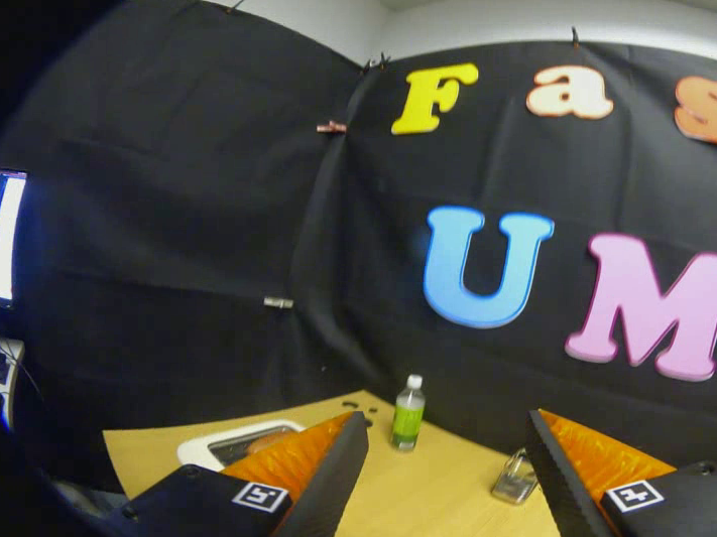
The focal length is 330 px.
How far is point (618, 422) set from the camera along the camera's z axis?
18.13 inches

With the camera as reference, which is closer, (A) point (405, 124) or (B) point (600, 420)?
(B) point (600, 420)

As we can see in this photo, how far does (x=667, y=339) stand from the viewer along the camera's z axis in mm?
424

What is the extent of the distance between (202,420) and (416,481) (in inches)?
28.58

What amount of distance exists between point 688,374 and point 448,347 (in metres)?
0.583

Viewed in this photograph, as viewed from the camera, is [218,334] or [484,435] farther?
[218,334]

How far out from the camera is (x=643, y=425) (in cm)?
41.8

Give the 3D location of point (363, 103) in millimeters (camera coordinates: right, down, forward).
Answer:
(-28, -751, 1175)

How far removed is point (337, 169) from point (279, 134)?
265mm

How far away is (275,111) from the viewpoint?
40.08 inches

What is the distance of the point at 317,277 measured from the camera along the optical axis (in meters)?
1.104

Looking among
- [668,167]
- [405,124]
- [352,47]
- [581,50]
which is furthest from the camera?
[352,47]

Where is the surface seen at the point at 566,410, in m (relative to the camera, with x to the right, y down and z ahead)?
(0.433, 0.362, 0.552)

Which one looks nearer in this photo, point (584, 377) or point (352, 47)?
point (584, 377)

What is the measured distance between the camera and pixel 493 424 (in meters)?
0.667

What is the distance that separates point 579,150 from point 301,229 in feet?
2.937

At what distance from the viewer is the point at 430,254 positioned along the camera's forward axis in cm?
85.4

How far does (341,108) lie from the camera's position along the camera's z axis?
1197mm

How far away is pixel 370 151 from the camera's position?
108.1 cm

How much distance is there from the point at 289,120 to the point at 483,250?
33.53 inches

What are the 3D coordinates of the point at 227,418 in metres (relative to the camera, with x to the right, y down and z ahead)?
(-0.474, 0.538, 0.933)

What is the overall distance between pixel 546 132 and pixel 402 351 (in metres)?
0.773

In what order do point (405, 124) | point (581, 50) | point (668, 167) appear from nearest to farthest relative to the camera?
point (668, 167) → point (581, 50) → point (405, 124)
